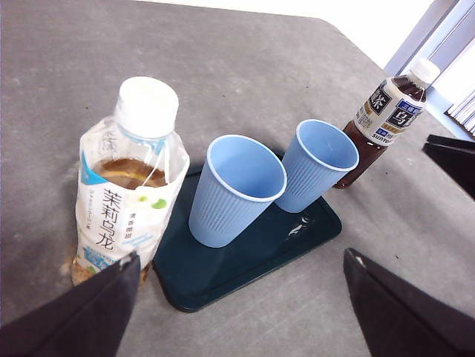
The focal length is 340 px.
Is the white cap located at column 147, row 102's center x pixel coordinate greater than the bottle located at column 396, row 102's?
no
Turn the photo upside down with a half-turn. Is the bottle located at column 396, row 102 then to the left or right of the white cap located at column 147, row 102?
left
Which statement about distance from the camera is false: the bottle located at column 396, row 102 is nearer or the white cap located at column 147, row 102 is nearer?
the bottle is nearer
